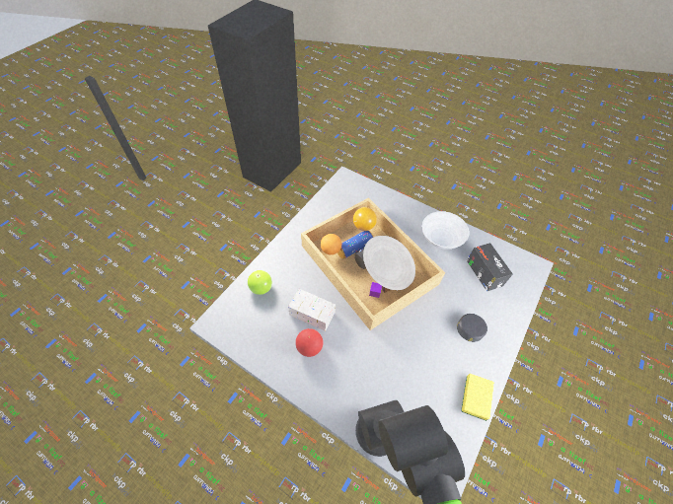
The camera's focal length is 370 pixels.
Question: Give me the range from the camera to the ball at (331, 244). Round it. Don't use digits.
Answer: One hundred twenty-two centimetres

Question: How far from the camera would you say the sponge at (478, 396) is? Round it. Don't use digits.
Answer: One hundred three centimetres

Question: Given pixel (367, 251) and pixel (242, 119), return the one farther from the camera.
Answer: Pixel (242, 119)

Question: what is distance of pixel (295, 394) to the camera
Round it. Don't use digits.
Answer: One hundred four centimetres

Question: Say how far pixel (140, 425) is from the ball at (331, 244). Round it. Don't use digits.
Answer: One hundred thirty-seven centimetres

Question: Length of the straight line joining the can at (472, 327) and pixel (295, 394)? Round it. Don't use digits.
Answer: Fifty-seven centimetres

